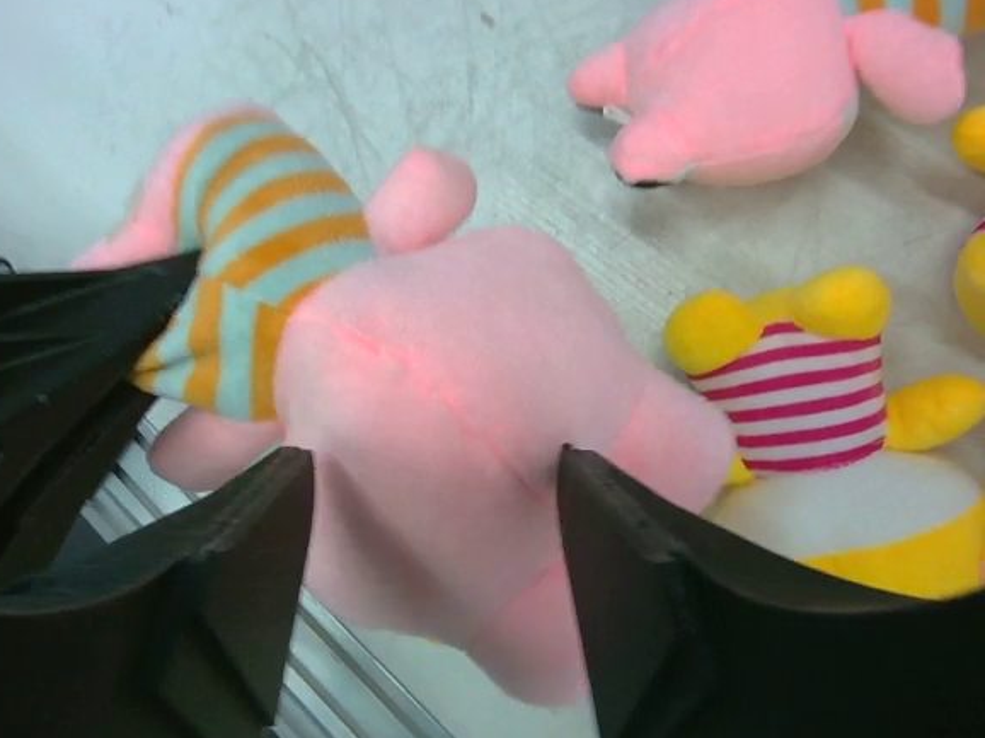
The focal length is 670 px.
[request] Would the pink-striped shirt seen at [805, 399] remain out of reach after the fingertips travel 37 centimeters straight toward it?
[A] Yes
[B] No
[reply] B
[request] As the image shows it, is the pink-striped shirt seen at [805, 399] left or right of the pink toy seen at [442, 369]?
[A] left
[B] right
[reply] B
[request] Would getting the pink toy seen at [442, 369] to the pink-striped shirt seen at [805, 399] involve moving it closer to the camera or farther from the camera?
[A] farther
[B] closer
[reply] A
